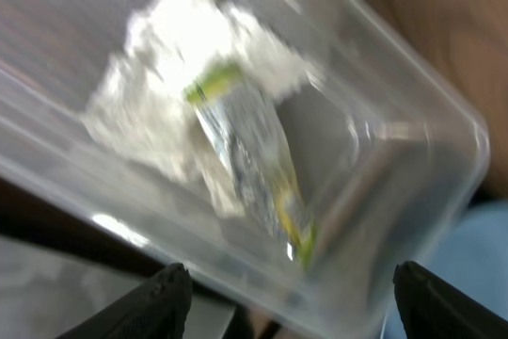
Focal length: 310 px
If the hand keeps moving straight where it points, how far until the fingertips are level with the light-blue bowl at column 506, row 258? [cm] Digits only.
15.1

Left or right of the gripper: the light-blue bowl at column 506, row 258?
right

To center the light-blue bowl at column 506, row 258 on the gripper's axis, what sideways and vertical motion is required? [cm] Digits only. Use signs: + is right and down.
20.6, 13.0

